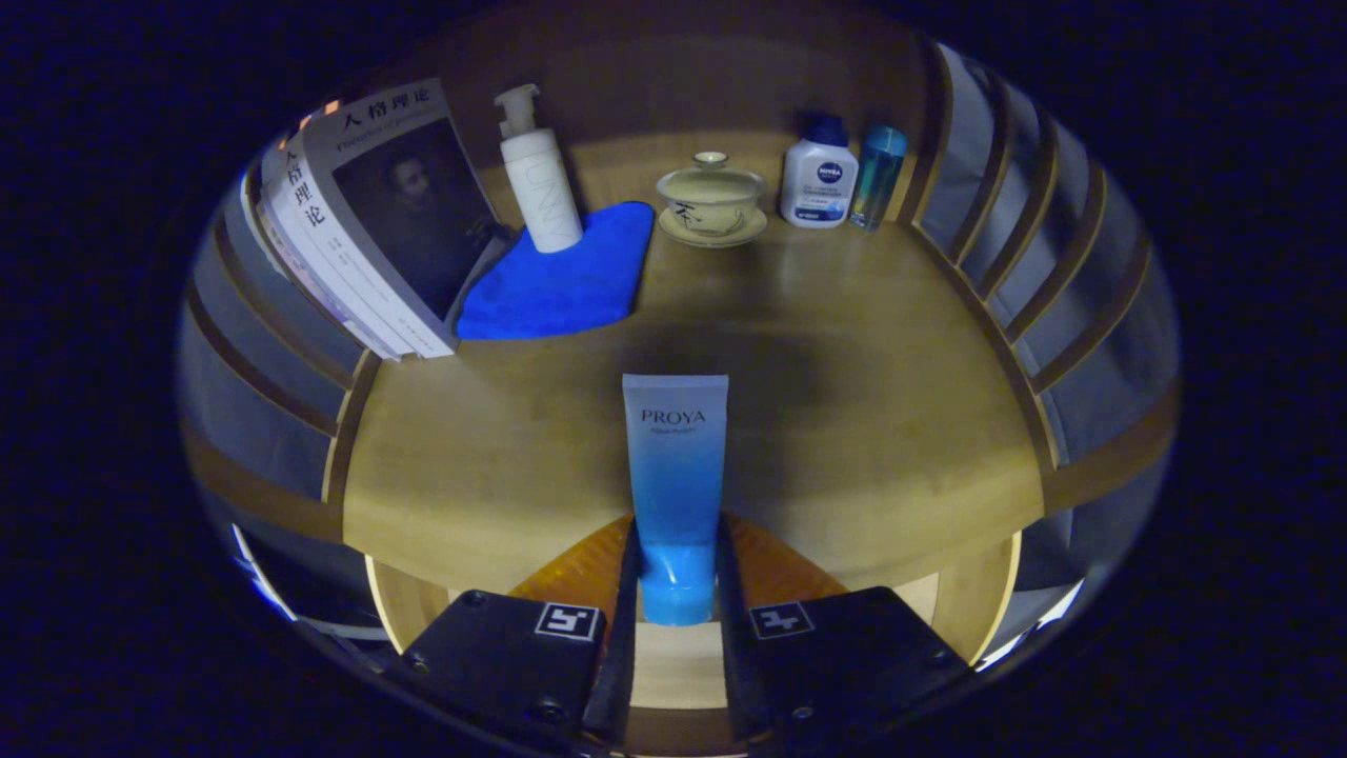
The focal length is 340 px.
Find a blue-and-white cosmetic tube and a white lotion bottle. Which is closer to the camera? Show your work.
Blue-and-white cosmetic tube: pixel (675, 463), depth: about 11.6 cm
White lotion bottle: pixel (819, 177), depth: about 21.7 cm
Depths: 11.6 < 21.7
Answer: blue-and-white cosmetic tube
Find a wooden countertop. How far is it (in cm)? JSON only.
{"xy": [842, 421], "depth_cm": 17.0}
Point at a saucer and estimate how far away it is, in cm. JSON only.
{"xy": [711, 240], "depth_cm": 24.5}
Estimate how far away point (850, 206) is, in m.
0.26
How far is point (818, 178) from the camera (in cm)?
21.9
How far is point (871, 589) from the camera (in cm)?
6.3
